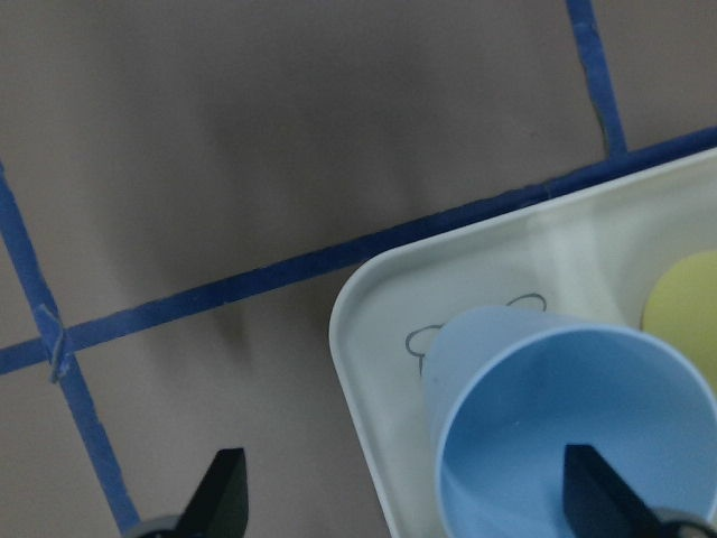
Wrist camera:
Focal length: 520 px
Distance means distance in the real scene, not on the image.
The straight-line distance between the spot at pixel 566,437 and the spot at pixel 624,75 is 142mm.
From the lens, the spot at pixel 624,75 is about 205mm away.
The range from the camera to the spot at pixel 566,437 is 187mm.
In camera coordinates, the spot at pixel 420,212 has a depth of 207mm.
The image puts the spot at pixel 52,82 at a depth of 194mm.
In this image, the depth of the spot at pixel 94,318 is roughly 204mm.
In the real scene, the spot at pixel 420,212 and the spot at pixel 555,430 are separated by 97mm, point to point.
